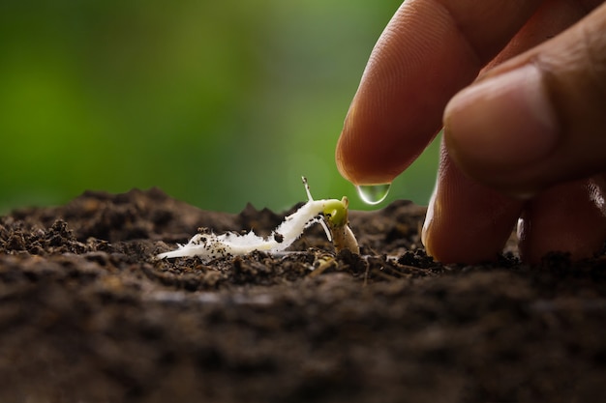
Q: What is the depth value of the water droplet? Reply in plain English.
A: 0.163 m from the camera.
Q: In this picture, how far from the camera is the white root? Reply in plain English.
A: It's about 0.142 m away.
